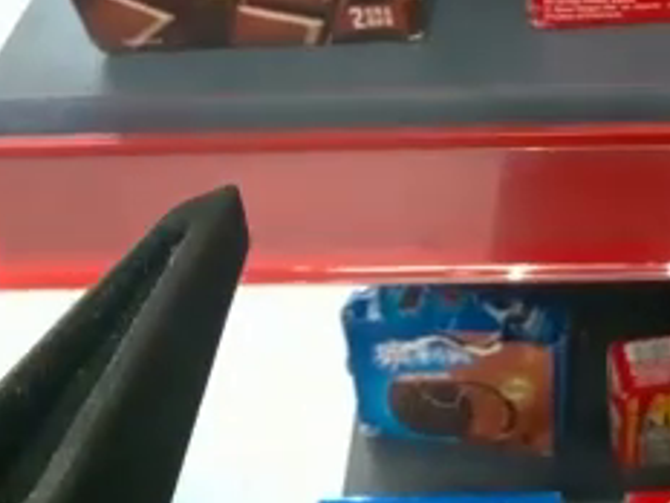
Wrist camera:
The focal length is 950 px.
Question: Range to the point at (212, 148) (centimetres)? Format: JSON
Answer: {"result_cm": 24.4}

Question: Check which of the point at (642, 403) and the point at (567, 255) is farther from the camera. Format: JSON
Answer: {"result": "point at (642, 403)"}

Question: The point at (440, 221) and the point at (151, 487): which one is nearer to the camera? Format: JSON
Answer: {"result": "point at (151, 487)"}

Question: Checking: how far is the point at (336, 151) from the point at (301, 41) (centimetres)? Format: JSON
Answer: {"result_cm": 3.6}

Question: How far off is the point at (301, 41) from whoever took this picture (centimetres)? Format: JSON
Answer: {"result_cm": 25.3}

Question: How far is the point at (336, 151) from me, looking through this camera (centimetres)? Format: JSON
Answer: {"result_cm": 23.5}

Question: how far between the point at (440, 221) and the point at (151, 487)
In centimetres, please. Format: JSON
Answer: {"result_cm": 14.4}

